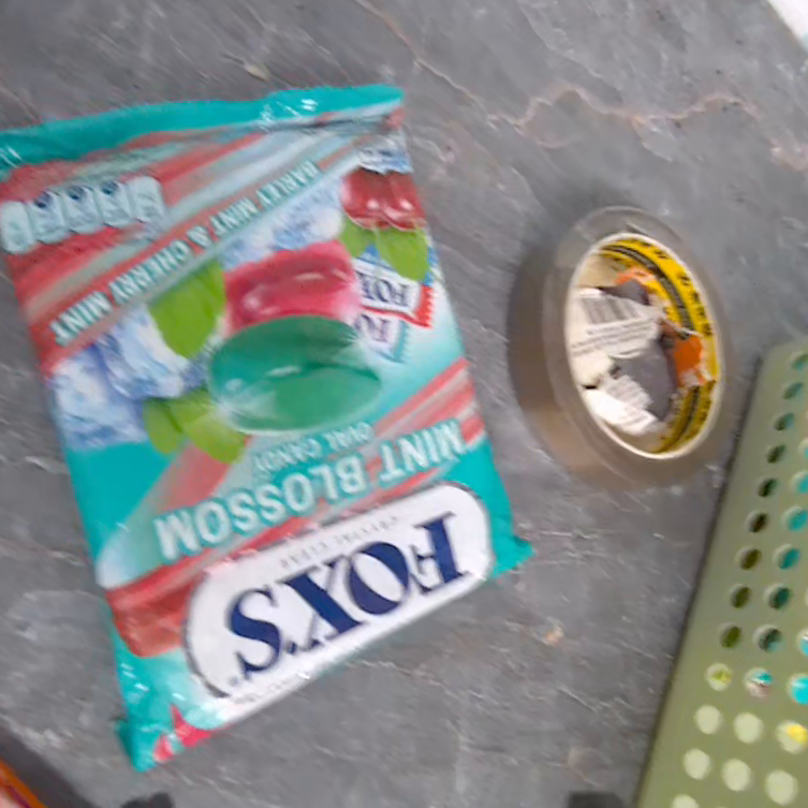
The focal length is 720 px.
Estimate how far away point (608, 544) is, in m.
0.274
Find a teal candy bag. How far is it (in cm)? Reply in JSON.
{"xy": [222, 264], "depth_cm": 20.1}
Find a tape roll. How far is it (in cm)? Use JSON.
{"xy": [622, 367], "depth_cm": 28.7}
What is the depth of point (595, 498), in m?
0.275
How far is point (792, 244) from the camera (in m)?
0.354
